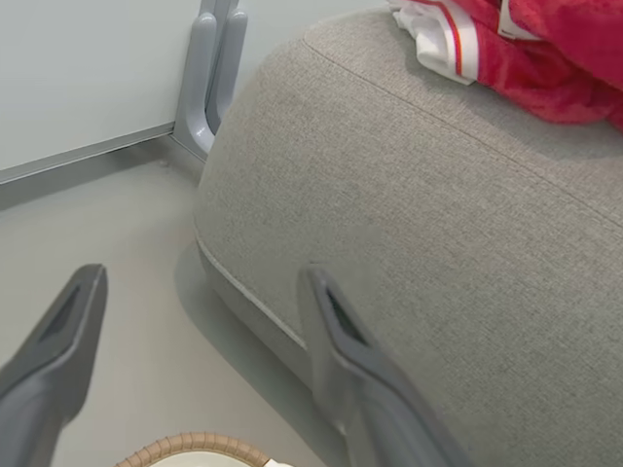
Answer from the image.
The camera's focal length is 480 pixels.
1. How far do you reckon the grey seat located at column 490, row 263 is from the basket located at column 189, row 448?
21.8 centimetres.
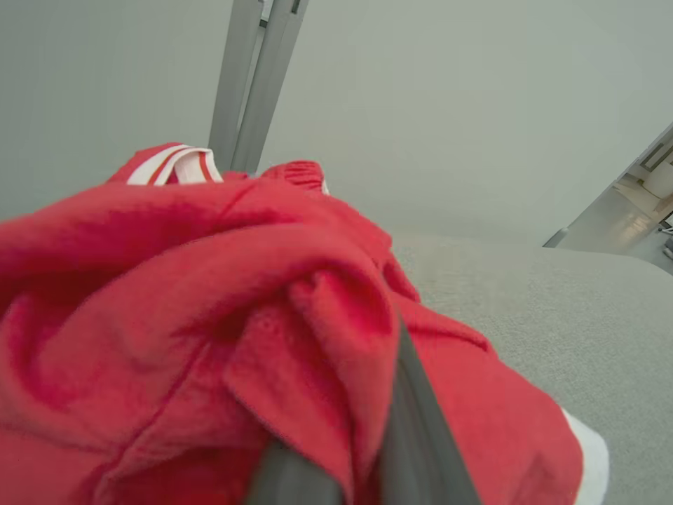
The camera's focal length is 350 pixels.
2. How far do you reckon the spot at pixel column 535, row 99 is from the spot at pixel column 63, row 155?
74.3 centimetres.
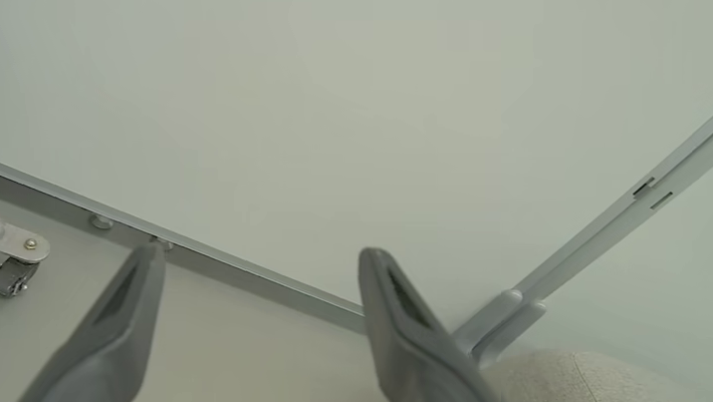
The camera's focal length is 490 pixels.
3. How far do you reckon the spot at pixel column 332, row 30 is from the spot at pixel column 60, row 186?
41.7 centimetres.
